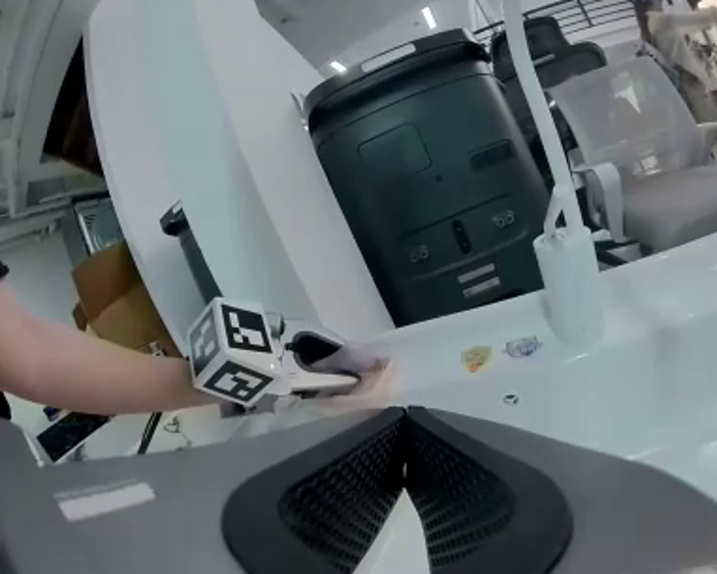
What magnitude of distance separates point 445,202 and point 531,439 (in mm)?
652

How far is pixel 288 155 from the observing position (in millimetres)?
552

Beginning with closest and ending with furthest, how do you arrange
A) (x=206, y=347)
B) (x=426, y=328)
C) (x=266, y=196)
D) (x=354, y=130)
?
(x=206, y=347), (x=426, y=328), (x=266, y=196), (x=354, y=130)

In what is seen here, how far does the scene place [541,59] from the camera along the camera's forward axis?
0.70 meters

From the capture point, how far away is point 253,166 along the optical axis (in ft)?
1.51

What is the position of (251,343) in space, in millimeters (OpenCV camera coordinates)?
(-104, 54, 272)

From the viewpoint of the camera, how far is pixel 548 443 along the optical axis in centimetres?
6.6

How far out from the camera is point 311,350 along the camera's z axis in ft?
1.24

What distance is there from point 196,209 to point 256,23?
506 millimetres

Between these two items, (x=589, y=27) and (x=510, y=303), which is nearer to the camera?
(x=510, y=303)

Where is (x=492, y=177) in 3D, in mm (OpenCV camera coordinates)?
(320, -267, 612)

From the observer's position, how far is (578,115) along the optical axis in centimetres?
68.3

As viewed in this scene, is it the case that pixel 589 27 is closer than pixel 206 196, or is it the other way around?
pixel 206 196

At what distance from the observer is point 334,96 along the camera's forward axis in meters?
0.60

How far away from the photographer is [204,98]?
434mm

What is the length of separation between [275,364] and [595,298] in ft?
1.04

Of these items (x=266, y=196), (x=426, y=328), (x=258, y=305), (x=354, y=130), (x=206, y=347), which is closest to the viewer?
(x=206, y=347)

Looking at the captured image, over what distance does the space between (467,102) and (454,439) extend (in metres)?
0.74

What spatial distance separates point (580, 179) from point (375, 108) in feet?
2.53

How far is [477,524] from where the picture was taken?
0.06 m

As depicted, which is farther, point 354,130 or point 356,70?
point 354,130

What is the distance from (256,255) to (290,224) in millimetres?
80

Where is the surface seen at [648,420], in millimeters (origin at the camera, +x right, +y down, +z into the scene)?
(299, 152, 194)
